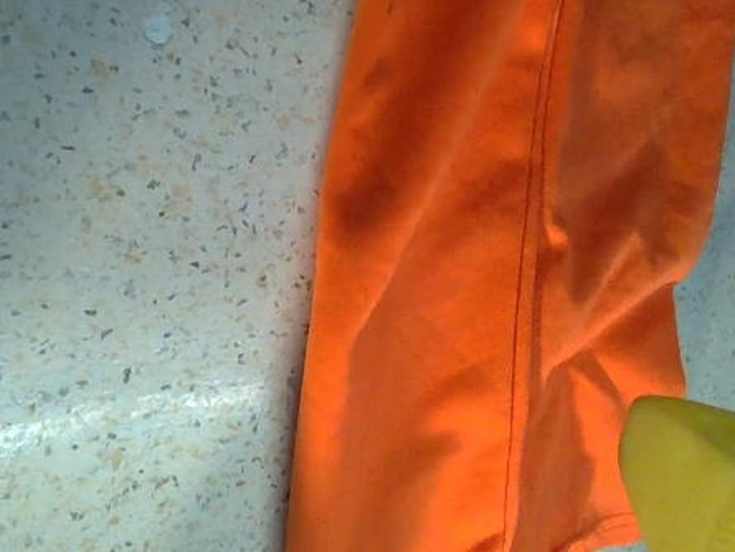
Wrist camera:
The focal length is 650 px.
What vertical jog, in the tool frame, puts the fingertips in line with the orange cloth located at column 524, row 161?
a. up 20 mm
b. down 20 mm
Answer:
b.
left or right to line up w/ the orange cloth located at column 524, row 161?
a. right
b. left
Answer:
a.
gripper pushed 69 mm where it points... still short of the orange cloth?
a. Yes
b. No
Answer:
a.
